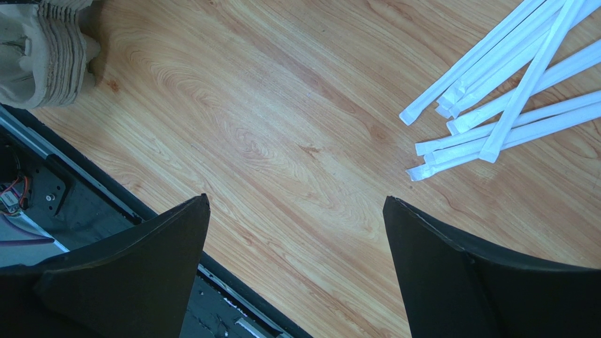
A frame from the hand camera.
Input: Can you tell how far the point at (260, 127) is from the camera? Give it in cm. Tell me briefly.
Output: Measured from the camera, the point at (260, 127) is 34.6 cm away.
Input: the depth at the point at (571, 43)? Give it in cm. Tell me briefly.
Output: The camera is separated from the point at (571, 43) by 25.6 cm.
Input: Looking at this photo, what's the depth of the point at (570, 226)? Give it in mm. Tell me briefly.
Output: From the viewpoint of this photo, the point at (570, 226) is 293 mm away.
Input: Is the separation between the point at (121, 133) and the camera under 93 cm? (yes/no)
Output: yes
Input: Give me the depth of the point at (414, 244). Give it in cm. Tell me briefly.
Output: The camera is separated from the point at (414, 244) by 11.0 cm.
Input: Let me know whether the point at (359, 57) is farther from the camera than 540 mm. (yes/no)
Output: no
